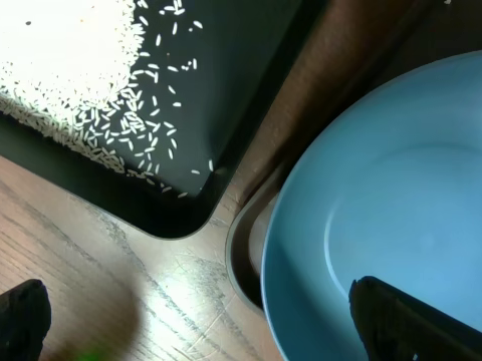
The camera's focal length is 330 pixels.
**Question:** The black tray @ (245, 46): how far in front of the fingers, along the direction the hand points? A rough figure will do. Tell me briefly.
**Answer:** 0.13 meters.

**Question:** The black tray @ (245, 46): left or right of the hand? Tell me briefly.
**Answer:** The black tray @ (245, 46)? right.

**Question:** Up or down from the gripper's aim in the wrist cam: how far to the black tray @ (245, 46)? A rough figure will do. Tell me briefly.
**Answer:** Shift 0.06 meters up to line up.

